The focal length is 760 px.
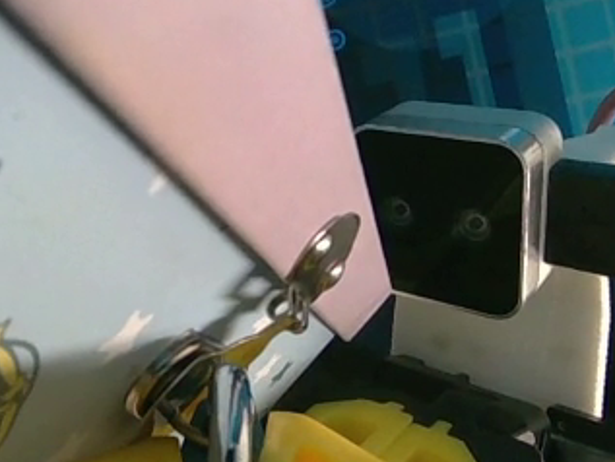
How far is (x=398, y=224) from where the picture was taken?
7.07 inches

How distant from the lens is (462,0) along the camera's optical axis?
627 mm

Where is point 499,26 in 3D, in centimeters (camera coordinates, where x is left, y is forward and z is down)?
(-15.3, 62.5, -16.6)

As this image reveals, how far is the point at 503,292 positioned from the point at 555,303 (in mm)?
17

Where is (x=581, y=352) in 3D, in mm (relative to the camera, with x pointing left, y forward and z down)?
(-62, 184, 28)

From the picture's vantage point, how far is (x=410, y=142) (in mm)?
170

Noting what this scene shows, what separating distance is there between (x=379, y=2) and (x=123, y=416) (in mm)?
595

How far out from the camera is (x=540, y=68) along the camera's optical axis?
62.5 cm

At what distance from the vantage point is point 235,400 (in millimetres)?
75

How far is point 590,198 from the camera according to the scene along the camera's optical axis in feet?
0.54

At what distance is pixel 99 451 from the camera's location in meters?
0.08

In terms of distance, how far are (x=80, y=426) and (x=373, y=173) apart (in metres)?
0.11

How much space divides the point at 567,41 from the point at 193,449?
605 mm

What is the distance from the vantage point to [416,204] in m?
0.17

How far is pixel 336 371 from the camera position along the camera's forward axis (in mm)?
191

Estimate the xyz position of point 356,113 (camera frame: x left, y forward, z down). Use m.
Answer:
(-0.039, 0.640, -0.099)

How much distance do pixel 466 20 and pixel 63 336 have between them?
61.0cm
